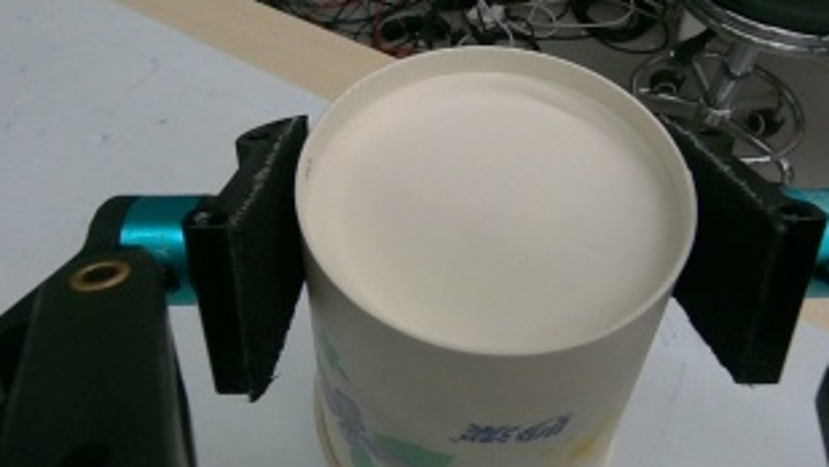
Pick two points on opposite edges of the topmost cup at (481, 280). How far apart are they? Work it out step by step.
Actual size ≈ 5.0 cm
Endpoints: (309, 280), (674, 280)
Size in the image = 674 - 309 = 365 px
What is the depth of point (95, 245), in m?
0.08
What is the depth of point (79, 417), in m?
0.05
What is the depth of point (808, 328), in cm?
26.2
